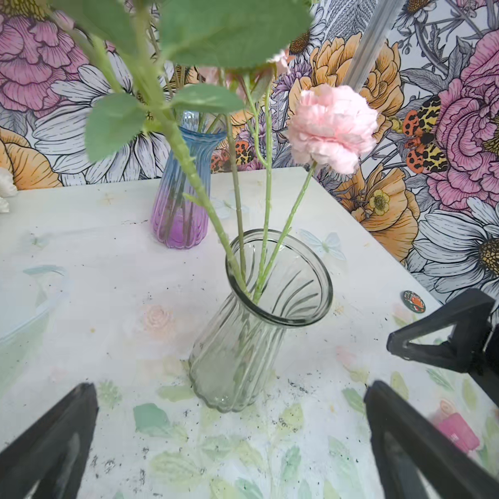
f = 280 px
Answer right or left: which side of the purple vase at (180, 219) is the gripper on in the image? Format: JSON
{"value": "right"}

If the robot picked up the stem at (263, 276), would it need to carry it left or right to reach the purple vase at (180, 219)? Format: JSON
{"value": "left"}

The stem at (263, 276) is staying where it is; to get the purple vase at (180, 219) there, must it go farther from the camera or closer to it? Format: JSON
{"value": "closer"}

